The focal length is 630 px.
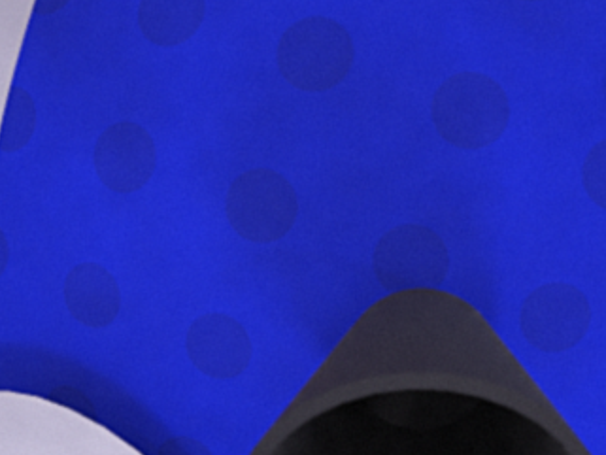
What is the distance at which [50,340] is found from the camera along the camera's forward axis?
0.761ft

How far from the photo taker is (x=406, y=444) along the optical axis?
197mm

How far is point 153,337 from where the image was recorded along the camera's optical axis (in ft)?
0.731

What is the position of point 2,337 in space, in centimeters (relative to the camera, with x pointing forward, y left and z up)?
(23.6, 12.5, -4.1)

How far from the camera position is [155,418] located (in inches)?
8.99

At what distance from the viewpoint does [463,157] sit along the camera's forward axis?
7.60 inches

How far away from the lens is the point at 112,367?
0.228 m

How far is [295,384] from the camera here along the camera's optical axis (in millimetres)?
215

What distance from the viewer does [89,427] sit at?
8.27 inches

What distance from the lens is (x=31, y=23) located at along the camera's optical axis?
21.4 centimetres
